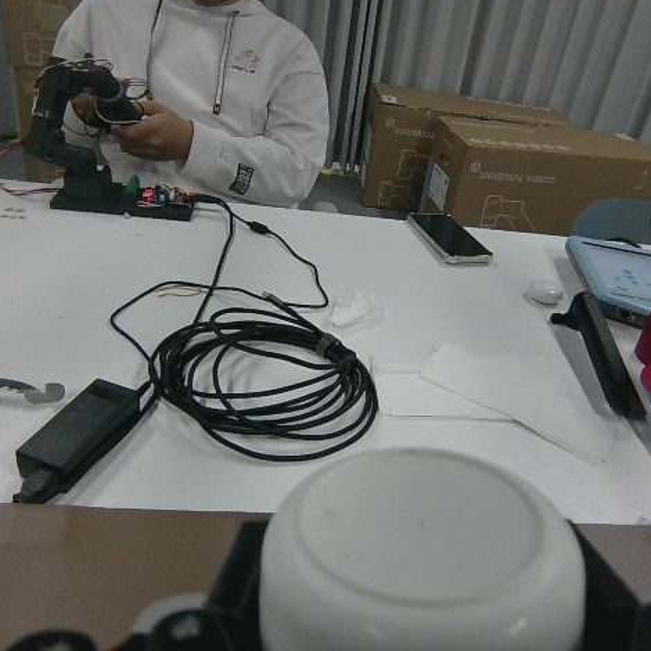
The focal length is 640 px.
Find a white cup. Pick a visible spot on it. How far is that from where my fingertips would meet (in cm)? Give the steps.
Where the fingertips would meet: pixel (404, 550), depth ≈ 16.0 cm
White cup: pixel (399, 547), depth ≈ 11.6 cm
Ahead = object depth − fingertip depth = 11.6 − 16.0 = -4.4 cm
Right of the fingertips ≈ -0.4 cm
Down from the fingertips ≈ -1.6 cm
Straight-line distance = √(ahead² + right² + down²) = √((-4.4)² + (-0.4)² + (-1.6)²) = 4.7 cm
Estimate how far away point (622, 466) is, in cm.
64.1
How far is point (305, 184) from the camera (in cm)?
134.0
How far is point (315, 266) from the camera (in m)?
0.897
